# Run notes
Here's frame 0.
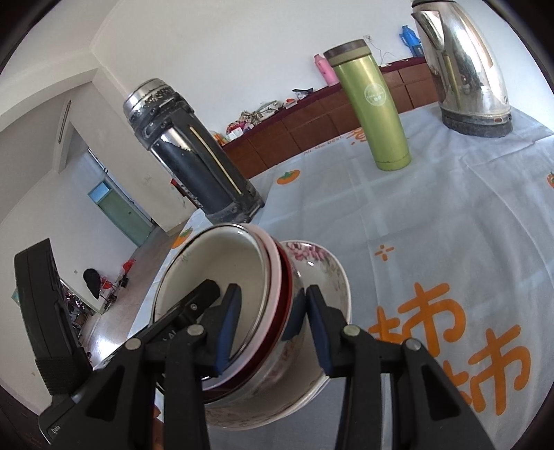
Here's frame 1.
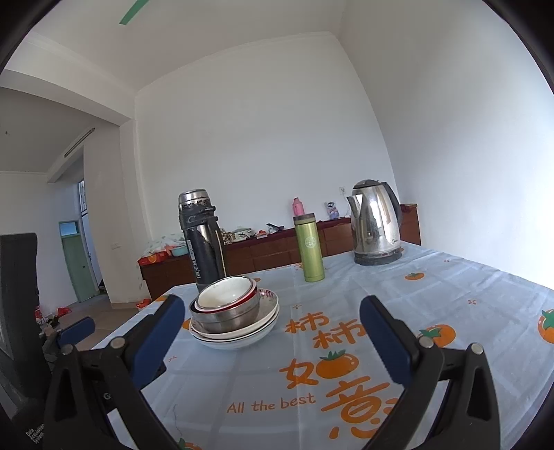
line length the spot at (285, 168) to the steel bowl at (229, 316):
2.48 m
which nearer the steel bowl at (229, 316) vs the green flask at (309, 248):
the steel bowl
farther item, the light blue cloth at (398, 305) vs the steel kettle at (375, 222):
the steel kettle
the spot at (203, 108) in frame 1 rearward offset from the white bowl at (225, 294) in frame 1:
2.15 m
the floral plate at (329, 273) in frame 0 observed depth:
0.15 m
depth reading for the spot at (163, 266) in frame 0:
0.51 m
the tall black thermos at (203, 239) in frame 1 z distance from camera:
0.59 m
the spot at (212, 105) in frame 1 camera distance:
2.52 m
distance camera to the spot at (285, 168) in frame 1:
2.56 m
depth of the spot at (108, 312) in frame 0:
3.42 m
